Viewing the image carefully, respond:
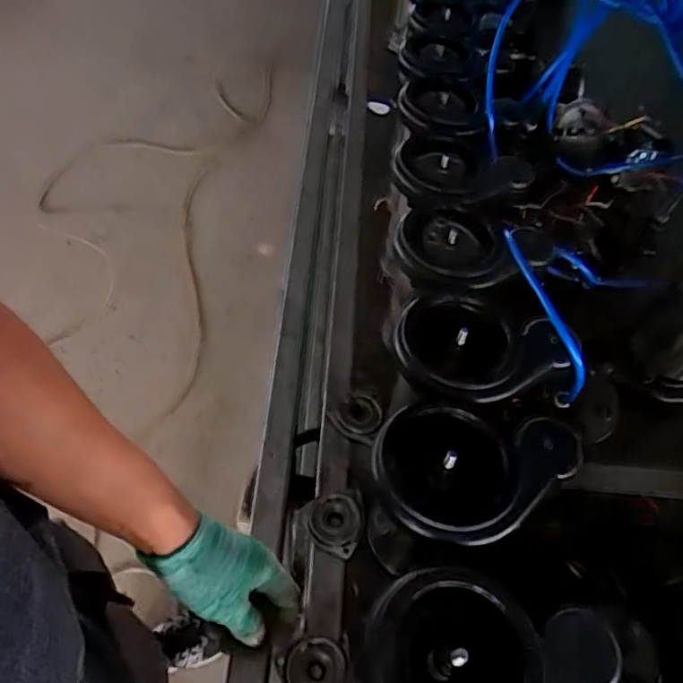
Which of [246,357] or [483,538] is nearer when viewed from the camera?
[483,538]

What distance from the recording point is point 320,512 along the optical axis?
59.5 cm

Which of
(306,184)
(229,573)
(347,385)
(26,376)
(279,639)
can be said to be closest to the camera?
(26,376)

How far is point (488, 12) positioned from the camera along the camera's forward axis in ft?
3.57

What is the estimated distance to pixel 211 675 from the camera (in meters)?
1.12

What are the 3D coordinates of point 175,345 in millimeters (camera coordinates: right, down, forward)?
(-490, 12, 1696)

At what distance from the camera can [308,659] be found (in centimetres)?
51.4

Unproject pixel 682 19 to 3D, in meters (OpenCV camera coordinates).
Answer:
(0.368, -0.348, 0.622)

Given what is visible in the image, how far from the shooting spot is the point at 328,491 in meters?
0.61

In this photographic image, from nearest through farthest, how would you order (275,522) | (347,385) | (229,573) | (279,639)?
(229,573) → (279,639) → (275,522) → (347,385)

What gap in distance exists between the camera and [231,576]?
458 millimetres

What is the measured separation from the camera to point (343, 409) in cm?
67.5

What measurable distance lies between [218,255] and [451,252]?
1.34 metres

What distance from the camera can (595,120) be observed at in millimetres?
1053

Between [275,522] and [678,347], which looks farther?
[678,347]

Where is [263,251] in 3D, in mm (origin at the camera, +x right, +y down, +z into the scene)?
(-256, -294, 1879)

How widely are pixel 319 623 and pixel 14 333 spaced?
383 mm

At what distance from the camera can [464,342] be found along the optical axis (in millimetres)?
541

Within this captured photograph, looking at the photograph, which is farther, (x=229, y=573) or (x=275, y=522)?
(x=275, y=522)

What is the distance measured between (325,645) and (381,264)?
0.49 m

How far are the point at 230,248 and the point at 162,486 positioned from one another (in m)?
1.46

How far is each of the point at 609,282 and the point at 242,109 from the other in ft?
7.03

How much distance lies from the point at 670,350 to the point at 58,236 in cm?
172.6
